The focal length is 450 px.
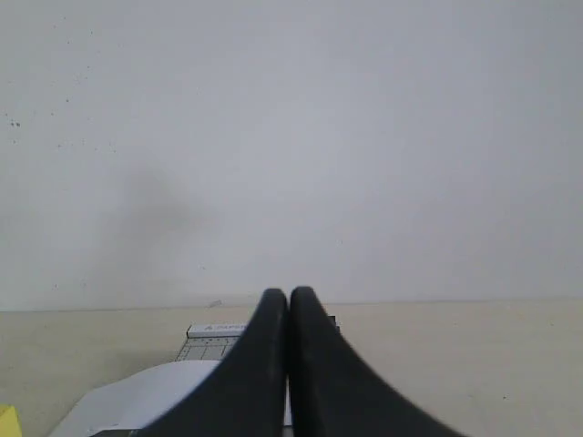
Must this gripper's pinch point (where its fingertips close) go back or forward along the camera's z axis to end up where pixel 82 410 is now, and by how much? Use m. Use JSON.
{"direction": "forward", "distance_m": 0.329}

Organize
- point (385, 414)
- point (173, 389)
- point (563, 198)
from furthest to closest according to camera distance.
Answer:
point (563, 198) → point (173, 389) → point (385, 414)

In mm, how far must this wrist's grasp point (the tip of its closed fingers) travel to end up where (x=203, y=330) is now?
489

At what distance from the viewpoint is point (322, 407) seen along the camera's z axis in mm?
66

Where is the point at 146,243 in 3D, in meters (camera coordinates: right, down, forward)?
(-0.225, 0.071, 0.703)

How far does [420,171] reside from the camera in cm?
63.4

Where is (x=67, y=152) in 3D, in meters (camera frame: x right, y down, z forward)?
(-0.330, -0.068, 0.673)

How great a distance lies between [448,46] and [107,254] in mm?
586

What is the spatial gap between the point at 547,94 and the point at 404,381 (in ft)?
1.338

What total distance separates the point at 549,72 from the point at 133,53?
1.815ft

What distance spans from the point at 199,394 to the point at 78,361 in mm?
626

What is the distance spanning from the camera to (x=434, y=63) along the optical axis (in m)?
0.593

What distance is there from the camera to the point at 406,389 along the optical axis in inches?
19.44

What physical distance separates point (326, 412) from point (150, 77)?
0.633 m

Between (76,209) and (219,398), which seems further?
(76,209)

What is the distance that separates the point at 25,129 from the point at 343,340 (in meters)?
0.718

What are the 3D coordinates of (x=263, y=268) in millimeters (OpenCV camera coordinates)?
(-41, 109, 697)

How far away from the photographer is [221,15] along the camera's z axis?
599mm

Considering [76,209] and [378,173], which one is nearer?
[378,173]

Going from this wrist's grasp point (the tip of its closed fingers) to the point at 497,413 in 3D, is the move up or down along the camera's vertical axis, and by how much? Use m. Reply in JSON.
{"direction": "down", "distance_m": 0.180}

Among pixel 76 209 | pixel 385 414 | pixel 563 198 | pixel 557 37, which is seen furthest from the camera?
pixel 76 209

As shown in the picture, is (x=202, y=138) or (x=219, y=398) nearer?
(x=219, y=398)

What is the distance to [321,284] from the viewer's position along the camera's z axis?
69.6 cm

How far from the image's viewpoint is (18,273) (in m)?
0.739

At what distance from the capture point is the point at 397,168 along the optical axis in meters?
0.635

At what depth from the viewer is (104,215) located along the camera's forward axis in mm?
696

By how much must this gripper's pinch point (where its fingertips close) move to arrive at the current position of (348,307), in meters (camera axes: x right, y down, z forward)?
(0.090, 0.136, 0.571)
